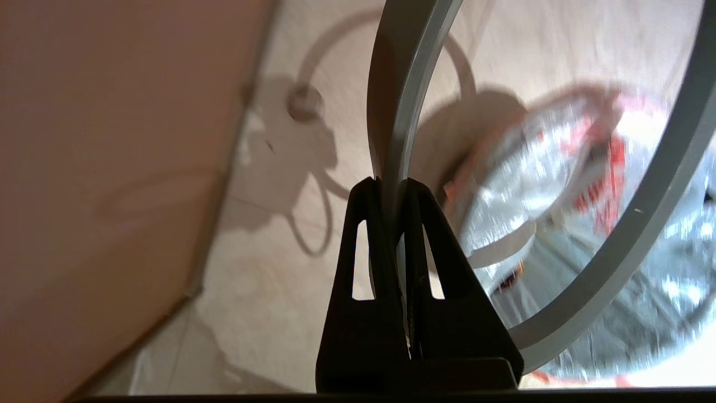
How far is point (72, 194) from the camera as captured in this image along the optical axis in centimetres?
26.8

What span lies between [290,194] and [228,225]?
0.12 meters

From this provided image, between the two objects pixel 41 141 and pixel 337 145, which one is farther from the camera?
pixel 337 145

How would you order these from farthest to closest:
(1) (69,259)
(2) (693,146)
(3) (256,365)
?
(3) (256,365), (1) (69,259), (2) (693,146)

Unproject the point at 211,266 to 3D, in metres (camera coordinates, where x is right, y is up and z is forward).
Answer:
(-0.247, -0.104, 0.635)

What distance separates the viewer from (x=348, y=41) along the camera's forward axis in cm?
58.1

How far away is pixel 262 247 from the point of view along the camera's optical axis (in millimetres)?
625

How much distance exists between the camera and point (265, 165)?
60.5 cm

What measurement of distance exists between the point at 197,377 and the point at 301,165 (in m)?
0.44

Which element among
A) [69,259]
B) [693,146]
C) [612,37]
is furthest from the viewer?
[612,37]

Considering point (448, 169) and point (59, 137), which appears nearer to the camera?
point (59, 137)

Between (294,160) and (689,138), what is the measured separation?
1.621 feet

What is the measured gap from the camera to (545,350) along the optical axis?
7.83 inches

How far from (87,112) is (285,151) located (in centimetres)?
35.7

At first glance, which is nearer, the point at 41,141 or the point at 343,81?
the point at 41,141

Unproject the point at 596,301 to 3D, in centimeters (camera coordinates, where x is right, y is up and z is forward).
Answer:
(13.8, -5.4, 20.6)

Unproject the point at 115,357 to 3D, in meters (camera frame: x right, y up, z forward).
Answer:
(-0.283, -0.180, 0.433)

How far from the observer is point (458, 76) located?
1.768ft

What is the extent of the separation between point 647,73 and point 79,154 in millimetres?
694

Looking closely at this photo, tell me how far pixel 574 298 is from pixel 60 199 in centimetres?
34.5

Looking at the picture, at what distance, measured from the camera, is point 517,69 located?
0.53 metres

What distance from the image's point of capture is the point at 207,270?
24.92 inches

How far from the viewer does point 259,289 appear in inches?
25.08
